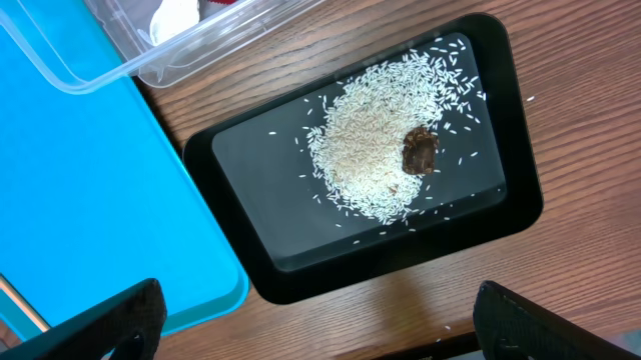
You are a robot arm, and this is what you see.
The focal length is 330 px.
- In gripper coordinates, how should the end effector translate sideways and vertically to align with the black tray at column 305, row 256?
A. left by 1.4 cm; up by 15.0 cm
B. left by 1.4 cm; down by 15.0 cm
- B.
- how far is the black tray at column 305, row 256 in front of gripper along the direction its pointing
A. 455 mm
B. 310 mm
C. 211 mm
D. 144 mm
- C.
